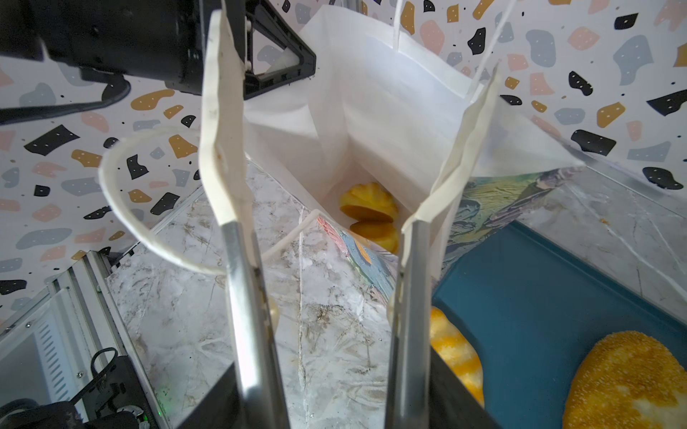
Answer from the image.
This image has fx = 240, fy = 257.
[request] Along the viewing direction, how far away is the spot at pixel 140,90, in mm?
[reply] 386 mm
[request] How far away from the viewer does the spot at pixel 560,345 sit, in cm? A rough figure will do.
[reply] 30 cm
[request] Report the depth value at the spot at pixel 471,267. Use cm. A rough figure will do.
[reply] 35 cm
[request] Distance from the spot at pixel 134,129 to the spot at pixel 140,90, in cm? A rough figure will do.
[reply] 6 cm
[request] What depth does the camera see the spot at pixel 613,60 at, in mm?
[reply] 330 mm
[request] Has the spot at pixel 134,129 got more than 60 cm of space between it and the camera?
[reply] Nope
